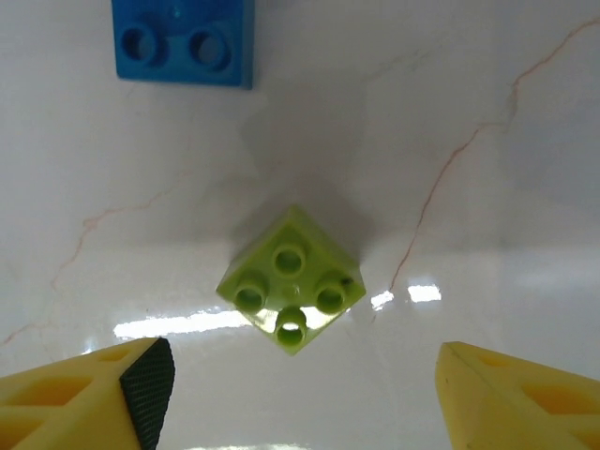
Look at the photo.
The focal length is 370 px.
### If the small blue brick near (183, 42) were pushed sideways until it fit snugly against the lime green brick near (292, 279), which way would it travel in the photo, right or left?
Right.

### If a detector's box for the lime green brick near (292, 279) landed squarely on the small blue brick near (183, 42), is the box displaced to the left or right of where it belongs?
Left.

